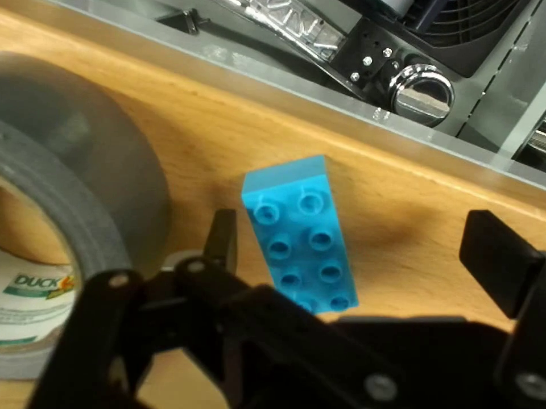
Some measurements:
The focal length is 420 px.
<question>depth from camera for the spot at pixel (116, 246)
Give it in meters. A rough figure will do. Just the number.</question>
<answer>0.13</answer>
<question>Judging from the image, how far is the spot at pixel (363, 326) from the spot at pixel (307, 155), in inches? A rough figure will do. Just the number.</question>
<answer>3</answer>
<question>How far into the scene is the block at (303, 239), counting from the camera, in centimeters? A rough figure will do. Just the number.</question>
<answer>16</answer>
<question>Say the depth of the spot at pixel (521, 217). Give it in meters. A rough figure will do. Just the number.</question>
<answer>0.17</answer>
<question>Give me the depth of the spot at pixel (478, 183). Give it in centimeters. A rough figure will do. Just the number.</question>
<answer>17</answer>
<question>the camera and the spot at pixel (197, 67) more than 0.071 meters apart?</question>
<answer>yes</answer>
